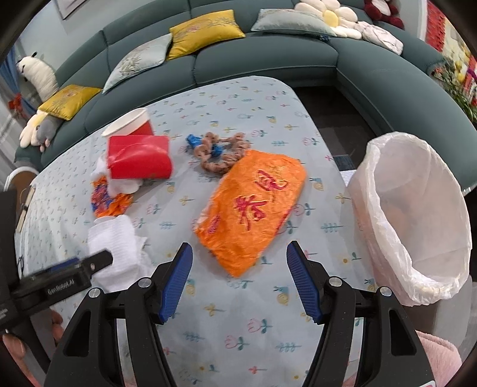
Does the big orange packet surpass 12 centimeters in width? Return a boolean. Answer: False
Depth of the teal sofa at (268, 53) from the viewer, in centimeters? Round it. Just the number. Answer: 61
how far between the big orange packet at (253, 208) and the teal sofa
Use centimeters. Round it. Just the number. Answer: 79
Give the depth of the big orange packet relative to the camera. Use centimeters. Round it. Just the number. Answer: 18
